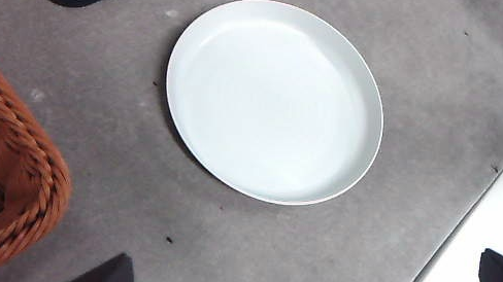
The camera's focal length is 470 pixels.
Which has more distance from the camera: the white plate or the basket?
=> white plate
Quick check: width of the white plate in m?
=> 0.188
